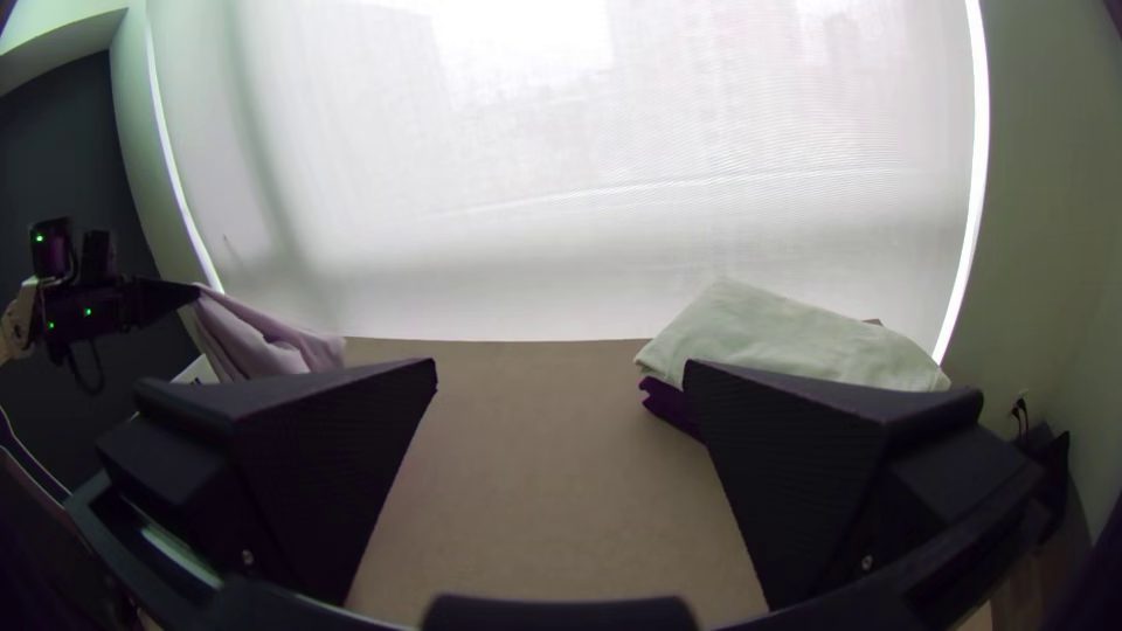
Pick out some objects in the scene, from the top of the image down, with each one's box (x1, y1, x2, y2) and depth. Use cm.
- white roller blind: [153, 0, 975, 349]; 59.2 cm
- white folded cloth: [635, 279, 950, 391]; 39.7 cm
- dark purple folded cloth: [638, 377, 702, 441]; 41.7 cm

